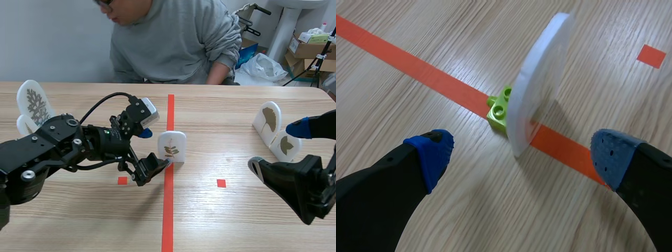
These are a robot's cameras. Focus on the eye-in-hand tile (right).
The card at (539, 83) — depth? About 10.1 cm.
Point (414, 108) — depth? About 18.7 cm.
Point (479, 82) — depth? About 18.9 cm.
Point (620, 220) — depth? About 14.5 cm.
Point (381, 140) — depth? About 18.1 cm.
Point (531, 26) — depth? About 20.3 cm.
